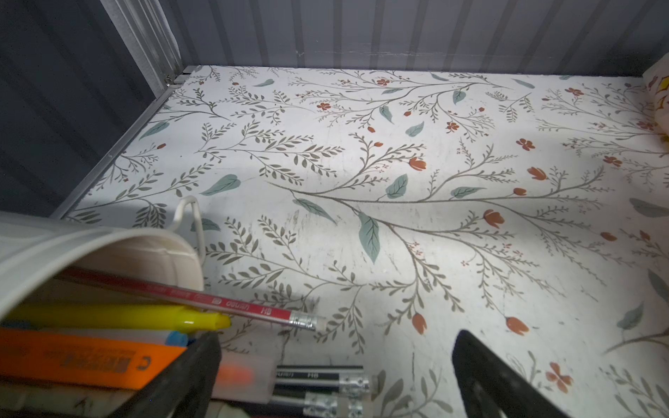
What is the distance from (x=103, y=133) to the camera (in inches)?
11.53

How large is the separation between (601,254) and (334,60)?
36.9 centimetres

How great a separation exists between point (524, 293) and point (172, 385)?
7.28 inches

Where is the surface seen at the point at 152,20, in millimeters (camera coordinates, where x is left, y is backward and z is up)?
(254, -331, 247)

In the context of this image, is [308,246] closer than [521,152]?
Yes

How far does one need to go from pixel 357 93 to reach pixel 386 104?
41 mm

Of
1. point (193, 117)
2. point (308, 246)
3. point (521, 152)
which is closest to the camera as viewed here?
point (308, 246)

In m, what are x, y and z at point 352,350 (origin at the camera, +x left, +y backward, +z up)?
(-0.010, -0.131, -0.073)

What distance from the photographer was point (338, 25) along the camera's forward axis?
13.16 inches

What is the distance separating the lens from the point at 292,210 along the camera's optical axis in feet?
0.610

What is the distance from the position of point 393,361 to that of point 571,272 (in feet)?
0.438

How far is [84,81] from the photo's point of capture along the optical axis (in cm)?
27.1

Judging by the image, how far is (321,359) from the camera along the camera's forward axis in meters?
0.129

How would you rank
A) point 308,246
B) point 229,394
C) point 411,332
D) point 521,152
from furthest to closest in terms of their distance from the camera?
point 521,152 → point 308,246 → point 411,332 → point 229,394

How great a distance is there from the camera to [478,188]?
0.654 feet

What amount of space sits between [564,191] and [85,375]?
12.53 inches

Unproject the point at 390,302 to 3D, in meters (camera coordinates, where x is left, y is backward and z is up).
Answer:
(-0.034, -0.145, -0.054)

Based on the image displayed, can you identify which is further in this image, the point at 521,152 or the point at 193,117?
the point at 193,117

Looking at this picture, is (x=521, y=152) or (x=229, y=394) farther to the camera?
(x=521, y=152)

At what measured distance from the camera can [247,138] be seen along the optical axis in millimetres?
238

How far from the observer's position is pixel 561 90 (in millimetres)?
293

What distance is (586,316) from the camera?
0.141 meters

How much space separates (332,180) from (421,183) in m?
0.076
